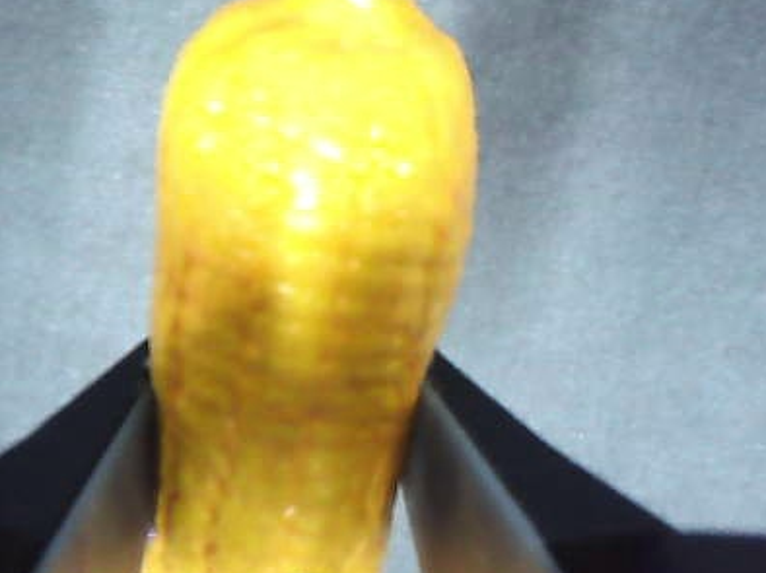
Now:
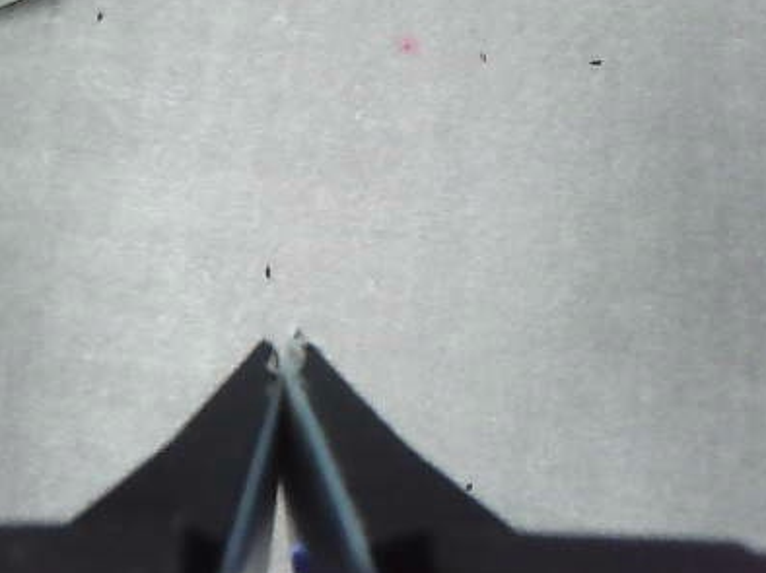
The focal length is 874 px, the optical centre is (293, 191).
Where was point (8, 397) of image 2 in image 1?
out of view
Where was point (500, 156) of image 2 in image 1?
[632, 68]
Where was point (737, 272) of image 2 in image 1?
out of view
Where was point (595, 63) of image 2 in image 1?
out of view
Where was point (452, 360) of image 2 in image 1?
[533, 356]
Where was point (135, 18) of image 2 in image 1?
out of view
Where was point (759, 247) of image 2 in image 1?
out of view
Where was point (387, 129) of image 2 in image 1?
[470, 16]
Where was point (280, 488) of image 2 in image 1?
on the gripper
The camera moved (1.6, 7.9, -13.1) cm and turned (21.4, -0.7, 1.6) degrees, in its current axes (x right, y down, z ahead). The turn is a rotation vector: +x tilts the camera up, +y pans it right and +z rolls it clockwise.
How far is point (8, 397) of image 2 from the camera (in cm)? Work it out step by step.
In image 1: out of view, so can't triangulate
Estimated depth ~ 38.8 cm
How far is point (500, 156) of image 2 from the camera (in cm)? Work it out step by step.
In image 1: (632, 68)
Lens distortion: small
Without the rotation = (632, 68) rotated by (-21.4, 0.7, -1.6) degrees = (651, 389)
Disparity in y = 389 - 156 = 233 px
Pixels from centre = 389 - 191 = 198 px
Depth = (focal length * move down - pixels from centre * move ahead) / disparity = (874 * 7.9 - 198 * (-13.1)) / 233 = (6904.6 - (-2593.8)) / 233 = 9498.4 / 233 = 40.8 cm
